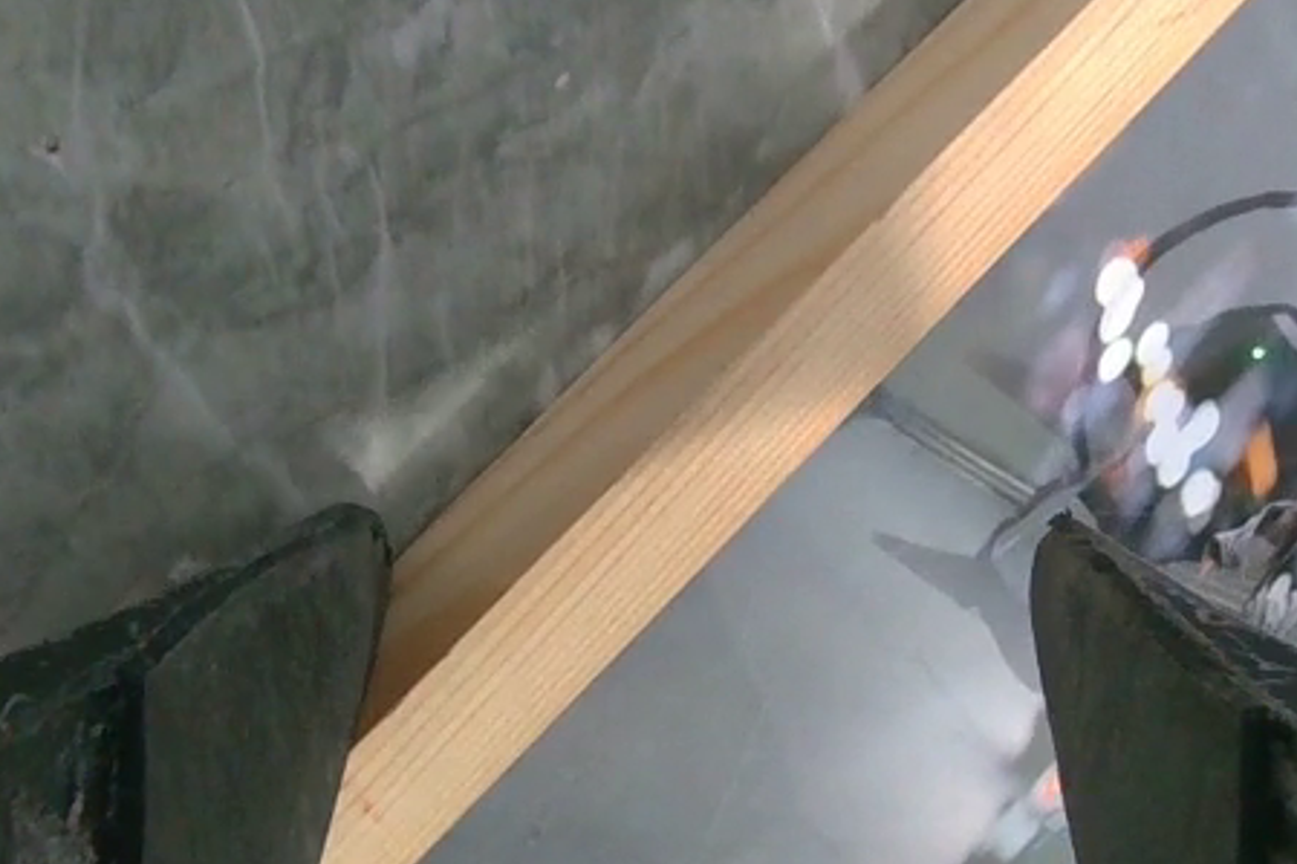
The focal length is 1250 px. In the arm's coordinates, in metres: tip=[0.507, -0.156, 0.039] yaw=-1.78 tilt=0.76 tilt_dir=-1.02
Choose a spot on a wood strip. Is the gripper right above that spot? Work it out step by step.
Wood strip: at (587, 524)
Spot straight below the gripper: (682, 519)
Offset right in the image ≈ -0.012 m
Offset up in the image ≈ 0.003 m
Image right, in the arm's axes = (cos(yaw), sin(yaw)) = (cos(-1.78), sin(-1.78)) = (-0.208, -0.978)
Image up, in the arm's axes = (-sin(yaw), cos(yaw)) = (0.978, -0.208)
Move = offset right × image right + offset up × image up = -0.012 × (-0.208, -0.978) + 0.003 × (0.978, -0.208) = (0.005, 0.011) m
New position = tip + move = (0.507, -0.156) + (0.005, 0.011) = (0.512, -0.145) m
Distance to move = √(0.005² + 0.011²) = 0.012 m
Lined up (within 0.02 m)? 0.012 < 0.02, so yes
